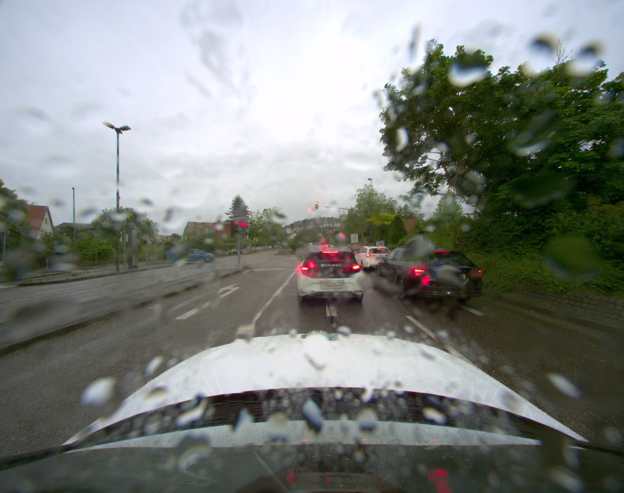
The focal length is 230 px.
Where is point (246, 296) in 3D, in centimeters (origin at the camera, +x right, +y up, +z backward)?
(-219, -157, -730)

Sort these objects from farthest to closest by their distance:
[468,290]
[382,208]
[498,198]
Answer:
[382,208], [498,198], [468,290]

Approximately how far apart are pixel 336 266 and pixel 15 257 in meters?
42.5

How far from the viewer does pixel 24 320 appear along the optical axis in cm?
455

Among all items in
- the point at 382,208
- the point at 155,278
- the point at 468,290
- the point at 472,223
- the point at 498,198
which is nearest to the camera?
the point at 468,290

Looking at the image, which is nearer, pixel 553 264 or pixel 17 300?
pixel 553 264

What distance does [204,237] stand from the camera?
42432 millimetres

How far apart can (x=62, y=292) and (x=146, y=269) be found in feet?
30.8

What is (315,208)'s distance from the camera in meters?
29.4

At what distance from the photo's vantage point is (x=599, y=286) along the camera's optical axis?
5.60 metres

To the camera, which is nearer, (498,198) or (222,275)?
(498,198)

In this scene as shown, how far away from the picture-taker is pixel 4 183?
2687 centimetres

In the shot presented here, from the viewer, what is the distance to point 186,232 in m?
74.5

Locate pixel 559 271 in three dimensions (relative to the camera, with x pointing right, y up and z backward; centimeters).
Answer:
(629, -68, -605)

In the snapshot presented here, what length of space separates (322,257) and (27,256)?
44.0 m

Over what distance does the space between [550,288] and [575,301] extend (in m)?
0.63

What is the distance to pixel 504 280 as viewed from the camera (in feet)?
23.6

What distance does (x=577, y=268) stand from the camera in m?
5.92

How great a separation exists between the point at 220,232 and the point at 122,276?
225ft

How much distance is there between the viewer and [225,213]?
7983 cm

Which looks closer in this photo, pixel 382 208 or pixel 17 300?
pixel 17 300

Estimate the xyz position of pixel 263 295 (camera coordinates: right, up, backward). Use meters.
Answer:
(-1.67, -1.56, -7.35)

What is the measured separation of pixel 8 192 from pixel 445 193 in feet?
151
